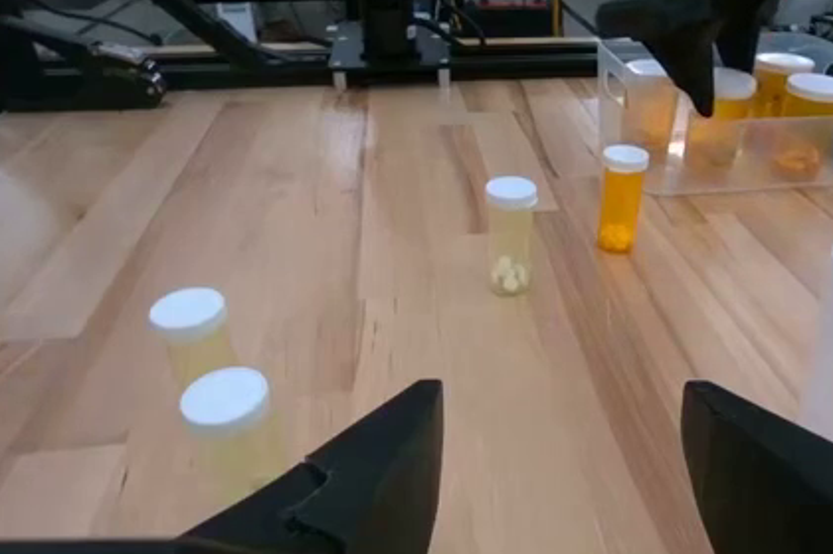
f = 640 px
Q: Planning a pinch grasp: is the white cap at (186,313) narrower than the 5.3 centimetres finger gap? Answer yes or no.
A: yes
